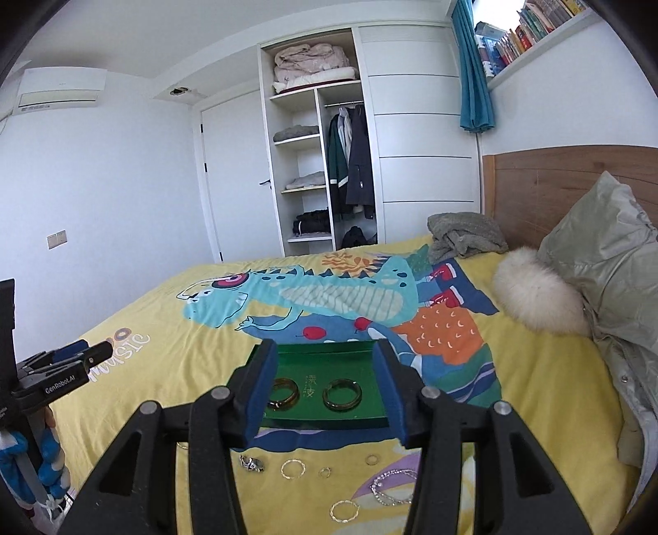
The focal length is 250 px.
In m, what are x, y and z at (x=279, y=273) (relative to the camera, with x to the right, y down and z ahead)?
(-0.210, -0.019, 1.144)

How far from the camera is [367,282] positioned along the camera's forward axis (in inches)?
36.56

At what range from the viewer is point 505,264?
1.650 ft

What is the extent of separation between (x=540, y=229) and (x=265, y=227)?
2.300 meters

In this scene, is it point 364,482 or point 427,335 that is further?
point 427,335

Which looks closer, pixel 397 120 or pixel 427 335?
pixel 427 335

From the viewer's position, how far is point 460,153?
133.3 cm

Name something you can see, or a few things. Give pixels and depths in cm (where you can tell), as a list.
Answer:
- fur-trimmed coat (534, 294): 36.9 cm
- green tray (329, 352): 58.2 cm
- wooden headboard (555, 185)
- sparkly chain (390, 489)

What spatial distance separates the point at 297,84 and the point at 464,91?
3.853 feet

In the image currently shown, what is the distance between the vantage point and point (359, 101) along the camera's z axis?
1.585m

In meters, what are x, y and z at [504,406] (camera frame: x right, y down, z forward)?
(0.062, 0.045, 0.063)

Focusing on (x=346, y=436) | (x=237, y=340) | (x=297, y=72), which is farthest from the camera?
(x=297, y=72)

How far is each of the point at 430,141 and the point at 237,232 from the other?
2.056m

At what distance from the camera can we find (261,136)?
2109 millimetres

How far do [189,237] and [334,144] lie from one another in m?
1.745

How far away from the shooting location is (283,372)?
1.768 ft

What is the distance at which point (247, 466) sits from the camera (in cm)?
31.7

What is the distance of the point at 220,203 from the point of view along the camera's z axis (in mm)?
2482
